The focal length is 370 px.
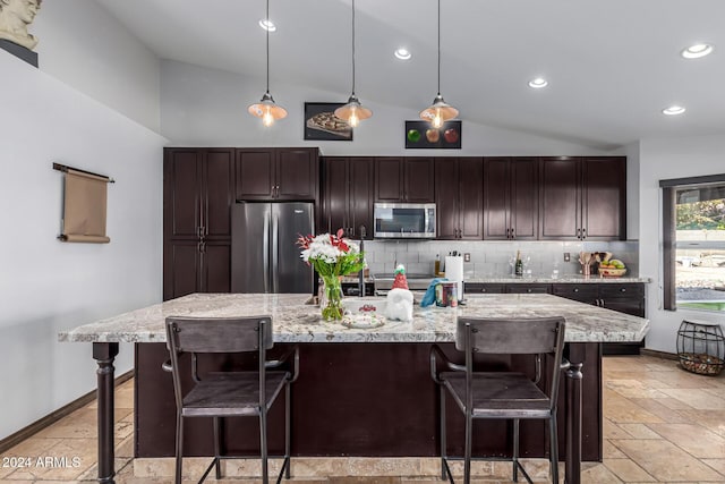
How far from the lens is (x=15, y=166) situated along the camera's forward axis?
2.48m

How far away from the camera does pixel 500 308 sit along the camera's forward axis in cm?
213

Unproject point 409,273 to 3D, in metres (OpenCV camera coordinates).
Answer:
(0.61, 0.41, 4.78)

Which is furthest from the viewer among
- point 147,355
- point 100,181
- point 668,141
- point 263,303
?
point 668,141

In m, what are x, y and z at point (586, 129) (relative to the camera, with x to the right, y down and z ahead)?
(2.58, -1.29, 4.24)

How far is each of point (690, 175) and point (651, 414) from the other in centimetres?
277

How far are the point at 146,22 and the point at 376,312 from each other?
3.97 m

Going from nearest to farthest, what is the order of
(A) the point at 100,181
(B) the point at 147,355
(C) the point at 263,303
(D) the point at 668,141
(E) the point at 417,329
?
(E) the point at 417,329
(B) the point at 147,355
(C) the point at 263,303
(A) the point at 100,181
(D) the point at 668,141

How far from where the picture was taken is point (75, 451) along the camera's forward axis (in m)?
2.34

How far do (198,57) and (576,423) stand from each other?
5.08 meters

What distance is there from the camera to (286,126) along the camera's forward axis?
473cm

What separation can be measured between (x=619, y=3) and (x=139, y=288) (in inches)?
185

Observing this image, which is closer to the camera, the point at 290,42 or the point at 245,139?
the point at 290,42

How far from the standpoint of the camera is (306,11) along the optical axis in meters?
3.04

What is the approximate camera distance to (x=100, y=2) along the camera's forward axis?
3648 mm

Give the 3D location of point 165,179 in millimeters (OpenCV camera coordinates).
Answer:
(-2312, -733, 4336)

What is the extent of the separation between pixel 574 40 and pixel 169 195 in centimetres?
425

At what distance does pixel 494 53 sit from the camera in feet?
10.0

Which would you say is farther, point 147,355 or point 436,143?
point 436,143

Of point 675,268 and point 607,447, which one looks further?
point 675,268

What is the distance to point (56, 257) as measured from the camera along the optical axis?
9.30 feet

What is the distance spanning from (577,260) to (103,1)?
6.03 metres

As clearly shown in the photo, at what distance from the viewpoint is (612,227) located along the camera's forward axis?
4.51 metres
